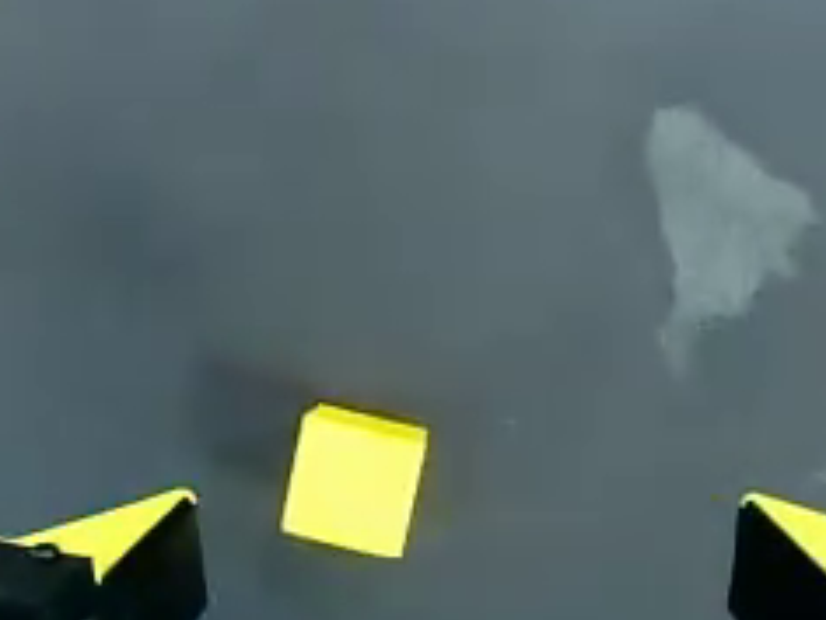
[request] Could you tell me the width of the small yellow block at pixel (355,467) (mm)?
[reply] 29
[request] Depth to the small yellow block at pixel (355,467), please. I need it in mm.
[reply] 169
